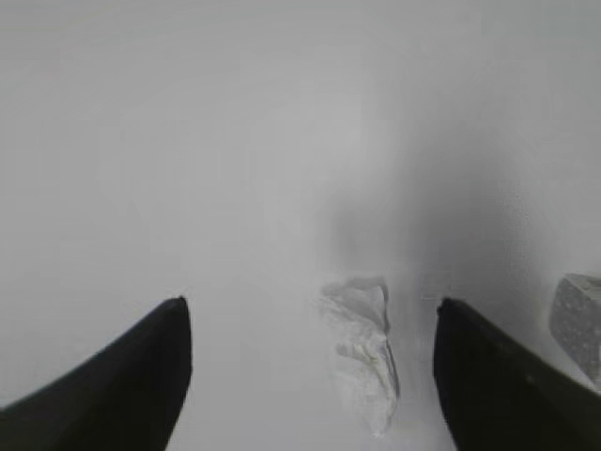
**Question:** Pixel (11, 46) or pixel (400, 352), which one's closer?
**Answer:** The nearer one is pixel (400, 352).

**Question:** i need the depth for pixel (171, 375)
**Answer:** Close to 105 millimeters.

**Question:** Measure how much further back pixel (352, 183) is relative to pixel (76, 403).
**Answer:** by 243 millimeters

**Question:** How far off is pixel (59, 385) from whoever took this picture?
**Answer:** Around 79 millimeters.

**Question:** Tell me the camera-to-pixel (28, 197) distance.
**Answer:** Pixel (28, 197) sits about 372 millimeters away.

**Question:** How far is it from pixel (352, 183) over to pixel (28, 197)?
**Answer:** About 260 millimeters apart.

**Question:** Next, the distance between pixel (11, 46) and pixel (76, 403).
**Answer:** approx 387 millimeters

